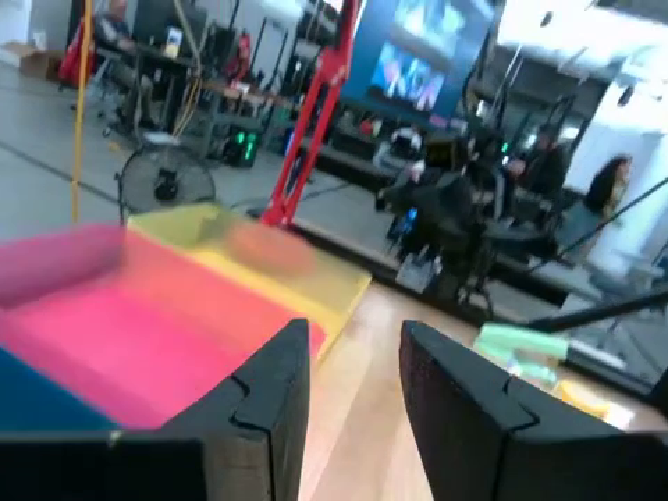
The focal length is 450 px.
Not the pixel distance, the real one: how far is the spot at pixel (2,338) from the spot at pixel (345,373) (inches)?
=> 12.4in
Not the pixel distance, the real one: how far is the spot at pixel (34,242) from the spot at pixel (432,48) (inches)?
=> 49.8in
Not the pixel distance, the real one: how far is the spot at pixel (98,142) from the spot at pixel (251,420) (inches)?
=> 183.2in
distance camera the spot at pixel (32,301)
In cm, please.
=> 39.2cm
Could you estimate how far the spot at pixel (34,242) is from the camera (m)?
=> 0.372m
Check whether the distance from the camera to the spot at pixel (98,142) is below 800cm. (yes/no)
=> Yes
